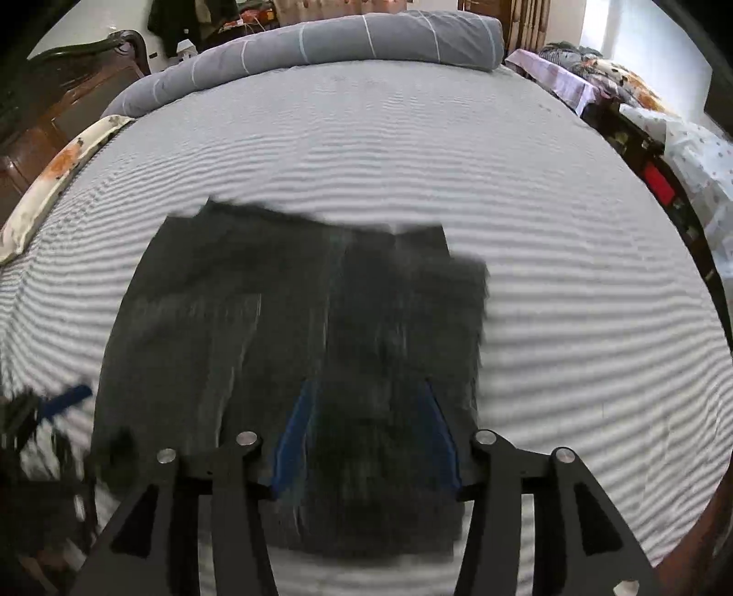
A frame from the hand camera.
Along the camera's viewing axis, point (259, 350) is 16.3 centimetres out.
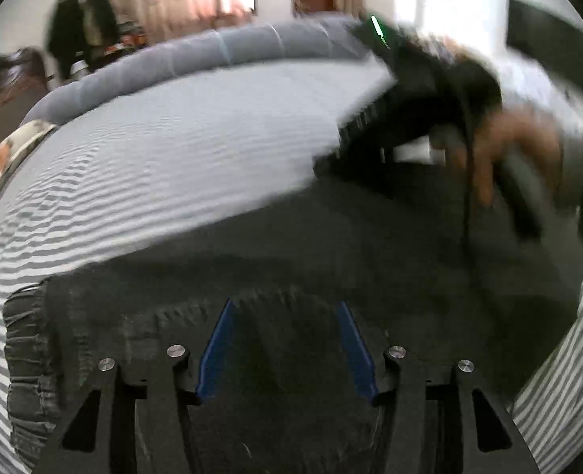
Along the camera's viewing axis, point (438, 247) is 17.5 centimetres out.
